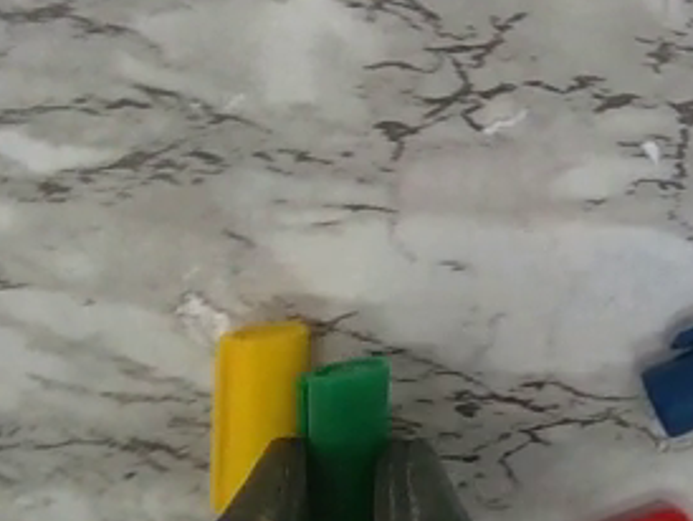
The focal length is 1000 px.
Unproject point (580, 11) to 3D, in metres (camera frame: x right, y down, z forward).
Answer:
(0.032, -0.034, 0.138)

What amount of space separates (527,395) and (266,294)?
0.143ft

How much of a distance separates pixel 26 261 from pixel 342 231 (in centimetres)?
5.2

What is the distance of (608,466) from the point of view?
154 mm

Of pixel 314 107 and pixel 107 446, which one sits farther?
pixel 107 446

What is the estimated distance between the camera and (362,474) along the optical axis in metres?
0.139

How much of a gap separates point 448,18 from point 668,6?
3.0cm

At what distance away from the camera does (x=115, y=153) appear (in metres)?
0.155

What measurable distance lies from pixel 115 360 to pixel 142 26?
5.3 cm

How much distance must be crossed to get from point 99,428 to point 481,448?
0.064 m

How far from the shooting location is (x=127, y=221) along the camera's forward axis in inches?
6.18

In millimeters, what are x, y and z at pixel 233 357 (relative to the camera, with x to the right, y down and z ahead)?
(-17, 15, 150)

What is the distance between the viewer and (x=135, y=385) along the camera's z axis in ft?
0.538

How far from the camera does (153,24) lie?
14.9 centimetres

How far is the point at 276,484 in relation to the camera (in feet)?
0.392

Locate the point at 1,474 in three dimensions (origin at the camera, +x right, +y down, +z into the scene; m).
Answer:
(-0.060, 0.037, 0.173)

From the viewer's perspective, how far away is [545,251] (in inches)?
5.79

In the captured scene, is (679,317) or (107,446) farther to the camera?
(107,446)

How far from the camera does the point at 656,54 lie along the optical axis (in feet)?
0.451
